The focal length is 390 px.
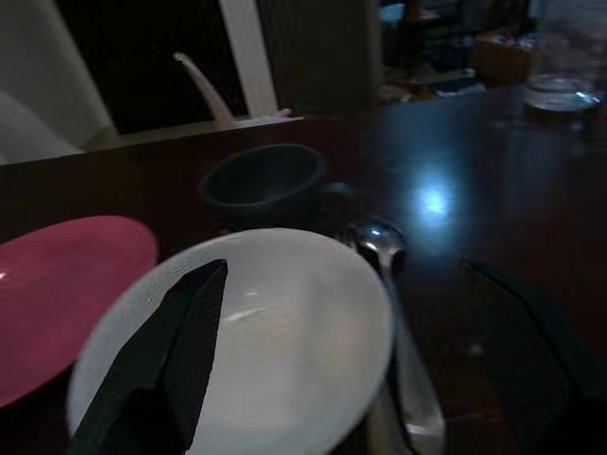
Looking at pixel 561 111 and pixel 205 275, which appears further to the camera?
pixel 561 111

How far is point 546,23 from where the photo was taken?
0.401 meters

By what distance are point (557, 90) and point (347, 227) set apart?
32.2 centimetres

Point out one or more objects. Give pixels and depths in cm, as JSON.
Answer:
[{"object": "spoon", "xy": [384, 248], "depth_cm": 25.6}]

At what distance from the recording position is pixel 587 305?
203 millimetres

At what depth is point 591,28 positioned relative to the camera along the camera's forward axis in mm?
374

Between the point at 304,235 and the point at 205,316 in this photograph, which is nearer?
the point at 205,316

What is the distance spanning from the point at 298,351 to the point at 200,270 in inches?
4.46

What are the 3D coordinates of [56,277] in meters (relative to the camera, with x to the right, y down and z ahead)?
(-0.200, 0.044, 0.310)

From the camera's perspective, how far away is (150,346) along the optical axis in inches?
2.78

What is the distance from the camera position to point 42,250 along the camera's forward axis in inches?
13.30

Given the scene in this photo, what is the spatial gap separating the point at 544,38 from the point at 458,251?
0.998ft

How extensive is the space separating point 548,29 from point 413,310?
36.6 cm

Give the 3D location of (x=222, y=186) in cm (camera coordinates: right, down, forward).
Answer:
(-6.1, -2.7, 29.0)

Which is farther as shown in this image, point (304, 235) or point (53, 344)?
point (53, 344)

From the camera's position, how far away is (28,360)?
23.7cm

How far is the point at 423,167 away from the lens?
367 mm

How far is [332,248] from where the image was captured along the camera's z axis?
0.652 ft
